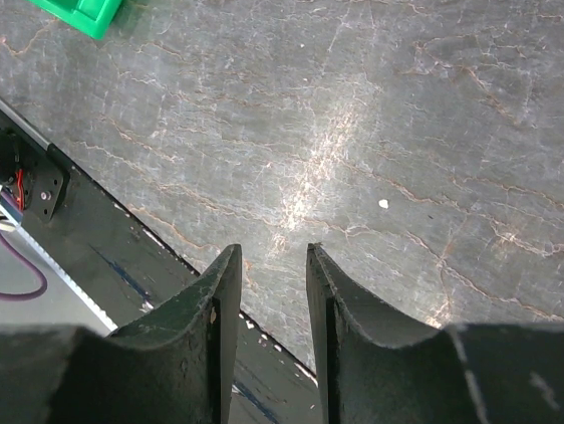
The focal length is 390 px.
- pixel (45, 98) depth: 44.0 cm
- camera proximity pixel (188, 154) vs pixel (336, 240): pixel (336, 240)
- camera depth of pixel (59, 308): 46.4 cm
- lens-to-pixel (418, 99) distance: 26.8 cm
- additional distance pixel (294, 83) beyond pixel (552, 249): 6.3 cm
